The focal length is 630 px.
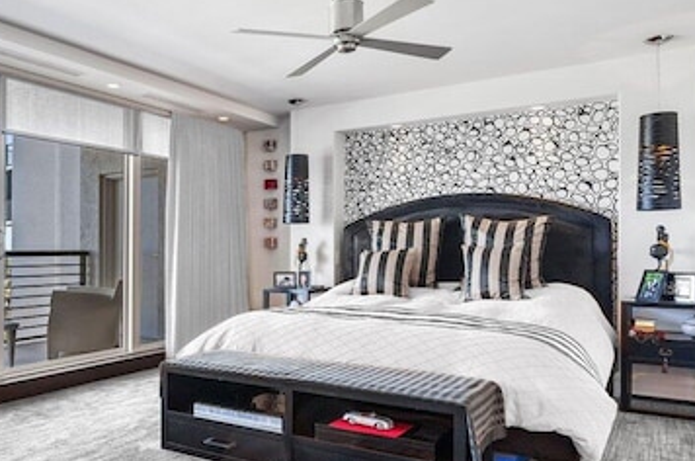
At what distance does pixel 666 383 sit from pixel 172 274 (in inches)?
145

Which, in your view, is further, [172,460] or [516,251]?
[516,251]

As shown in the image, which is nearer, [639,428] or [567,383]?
[567,383]

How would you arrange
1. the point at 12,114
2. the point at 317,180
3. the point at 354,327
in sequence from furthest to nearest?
the point at 317,180 > the point at 12,114 > the point at 354,327

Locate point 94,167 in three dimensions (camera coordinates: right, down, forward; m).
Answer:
(-2.10, -0.53, 5.02)

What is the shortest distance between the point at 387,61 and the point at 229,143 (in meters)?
2.04

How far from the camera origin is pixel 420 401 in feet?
8.38

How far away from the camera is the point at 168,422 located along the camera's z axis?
3.10 meters

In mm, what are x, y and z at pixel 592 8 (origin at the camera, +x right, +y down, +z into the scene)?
(1329, -1228, 3810)

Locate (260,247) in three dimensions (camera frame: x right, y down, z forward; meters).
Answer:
(-0.89, 0.17, 6.29)

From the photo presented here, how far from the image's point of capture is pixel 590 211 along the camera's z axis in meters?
4.90

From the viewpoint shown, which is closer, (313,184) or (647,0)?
(647,0)

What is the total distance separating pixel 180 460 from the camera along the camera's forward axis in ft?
9.80

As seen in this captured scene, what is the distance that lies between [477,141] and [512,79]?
1.78 ft

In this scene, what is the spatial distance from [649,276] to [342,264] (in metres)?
2.39

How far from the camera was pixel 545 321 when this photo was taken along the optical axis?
3568 mm

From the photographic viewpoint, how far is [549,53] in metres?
4.60

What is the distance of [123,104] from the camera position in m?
5.02

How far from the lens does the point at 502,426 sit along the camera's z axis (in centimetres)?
276

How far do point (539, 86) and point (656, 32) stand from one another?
2.89ft

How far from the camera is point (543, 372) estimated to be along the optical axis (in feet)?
9.31

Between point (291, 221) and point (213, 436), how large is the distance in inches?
114

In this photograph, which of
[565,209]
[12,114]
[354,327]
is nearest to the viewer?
[354,327]
